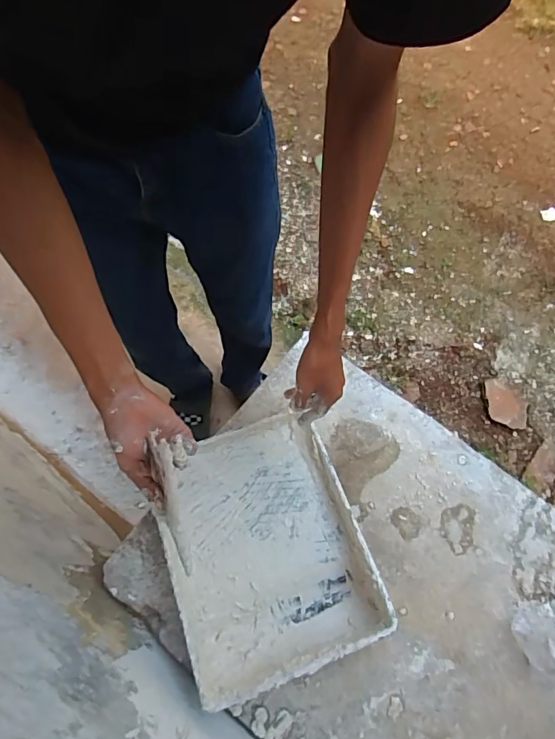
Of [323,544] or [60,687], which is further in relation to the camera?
[323,544]

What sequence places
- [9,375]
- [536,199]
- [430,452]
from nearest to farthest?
[430,452] → [9,375] → [536,199]

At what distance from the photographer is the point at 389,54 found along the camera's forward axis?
0.40 m

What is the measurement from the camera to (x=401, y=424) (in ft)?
2.68

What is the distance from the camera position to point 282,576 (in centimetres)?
71.1

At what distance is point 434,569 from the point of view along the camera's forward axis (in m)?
0.74

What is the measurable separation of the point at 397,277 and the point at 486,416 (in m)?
0.55

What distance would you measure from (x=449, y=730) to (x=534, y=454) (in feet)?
3.21

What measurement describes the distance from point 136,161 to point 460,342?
1271 mm

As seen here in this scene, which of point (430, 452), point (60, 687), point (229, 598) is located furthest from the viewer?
point (430, 452)

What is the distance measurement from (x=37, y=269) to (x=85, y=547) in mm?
617

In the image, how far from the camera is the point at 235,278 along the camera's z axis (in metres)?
0.70

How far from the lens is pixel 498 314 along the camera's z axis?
1.56 m

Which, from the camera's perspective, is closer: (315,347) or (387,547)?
(315,347)

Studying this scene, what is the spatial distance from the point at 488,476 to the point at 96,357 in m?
0.65

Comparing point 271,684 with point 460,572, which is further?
point 460,572

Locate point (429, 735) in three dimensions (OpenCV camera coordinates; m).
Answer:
(0.214, 0.516, 0.657)

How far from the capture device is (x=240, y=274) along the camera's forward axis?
0.68m

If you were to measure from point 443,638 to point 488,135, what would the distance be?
181.4 centimetres

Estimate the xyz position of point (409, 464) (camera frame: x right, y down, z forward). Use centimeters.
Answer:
(22.5, 16.1, 79.5)

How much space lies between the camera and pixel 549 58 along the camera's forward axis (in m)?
1.95

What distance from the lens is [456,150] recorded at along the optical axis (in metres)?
1.80

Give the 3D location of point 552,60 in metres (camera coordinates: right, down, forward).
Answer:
(1.145, -1.288, 1.947)
